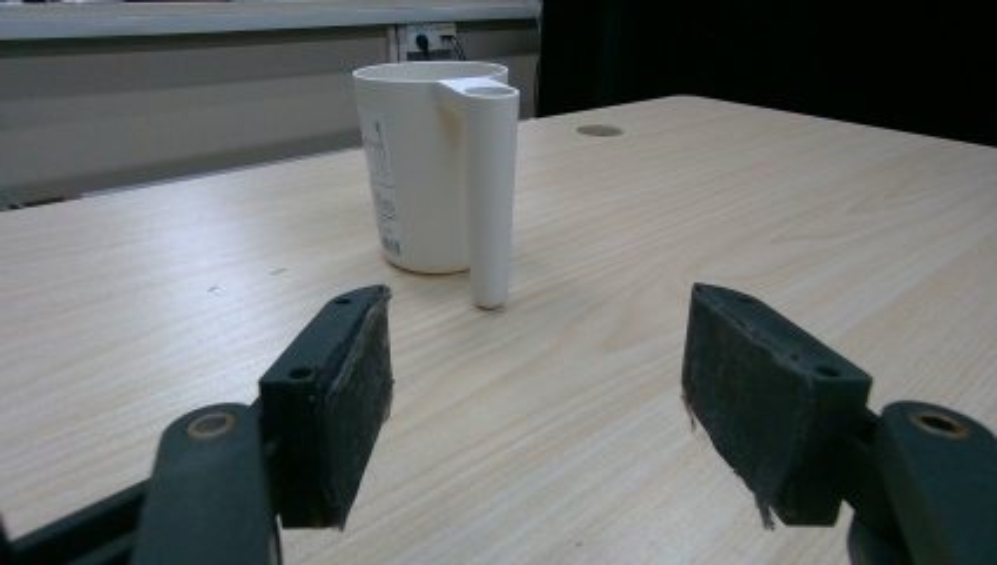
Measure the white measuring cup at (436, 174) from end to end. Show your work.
Actual span ≈ 11.6 cm
Endpoints: (436, 62), (436, 274)
Span in pixels = 274 - 62 = 212 px
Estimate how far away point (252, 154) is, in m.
1.459
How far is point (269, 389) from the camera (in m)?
0.067
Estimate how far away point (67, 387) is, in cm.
19.2
